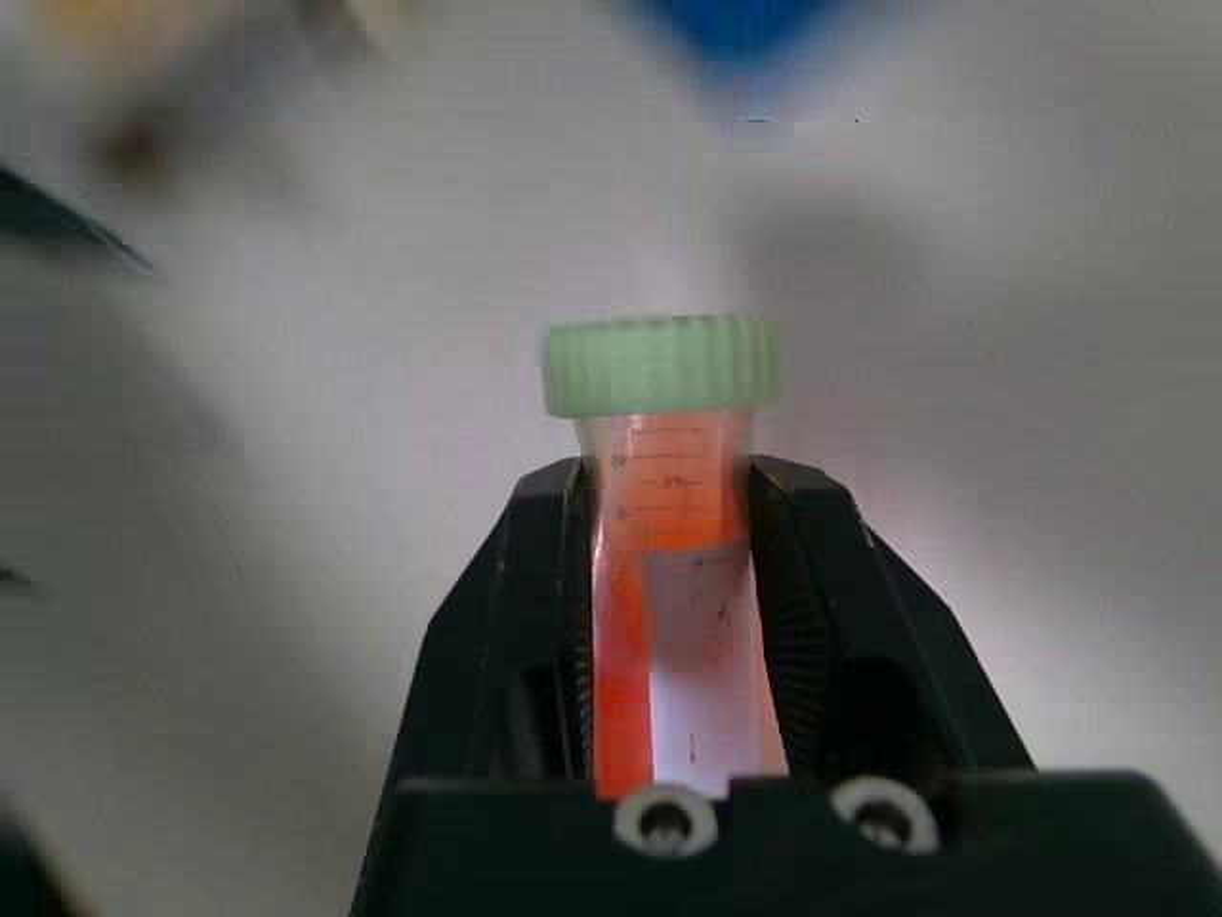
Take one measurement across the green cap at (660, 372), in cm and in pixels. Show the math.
Real size ≈ 1.2 cm
Opposite edges: (658, 315), (663, 413)
Apparent size = √((663 - 658)² + (413 - 315)²) = 98 px
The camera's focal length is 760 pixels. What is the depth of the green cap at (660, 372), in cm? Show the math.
Depth = focal length · real size / apparent size = 760 · 1.2 / 98 = 9.3 cm
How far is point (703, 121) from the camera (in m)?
0.176
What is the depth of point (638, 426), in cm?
9.7
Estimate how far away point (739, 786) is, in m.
0.058
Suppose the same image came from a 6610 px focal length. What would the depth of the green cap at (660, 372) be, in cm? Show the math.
Depth = focal length · real size / apparent size = 6610 · 1.2 / 98 = 80.9 cm
